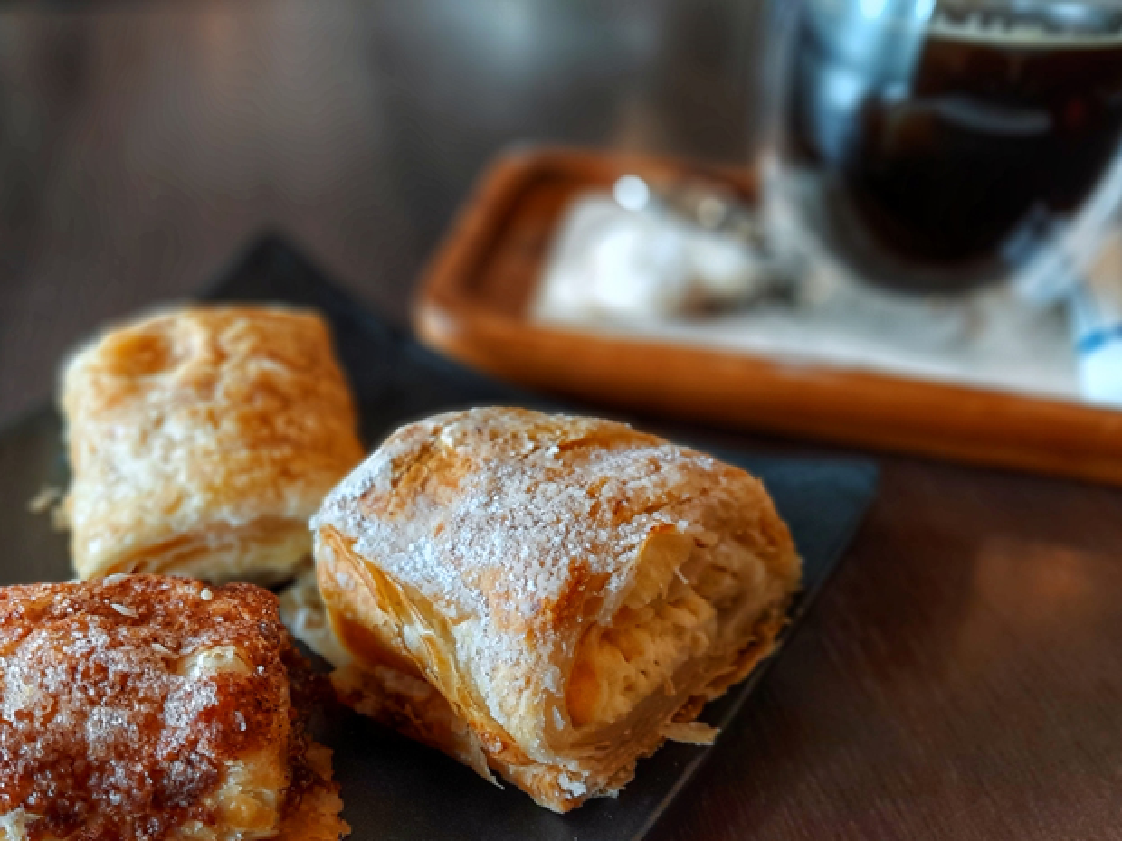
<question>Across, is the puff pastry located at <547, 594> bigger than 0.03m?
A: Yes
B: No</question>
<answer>A</answer>
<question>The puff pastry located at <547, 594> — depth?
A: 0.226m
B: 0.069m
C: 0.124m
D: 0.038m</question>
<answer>A</answer>
